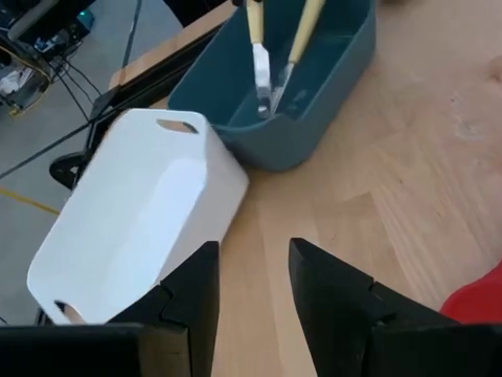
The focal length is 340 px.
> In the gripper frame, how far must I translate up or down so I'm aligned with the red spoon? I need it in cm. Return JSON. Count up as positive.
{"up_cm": -6.0}
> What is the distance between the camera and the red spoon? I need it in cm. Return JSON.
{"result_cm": 17.9}
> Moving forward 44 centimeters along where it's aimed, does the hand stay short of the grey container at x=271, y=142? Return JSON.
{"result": false}
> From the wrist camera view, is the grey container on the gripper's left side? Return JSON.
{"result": false}
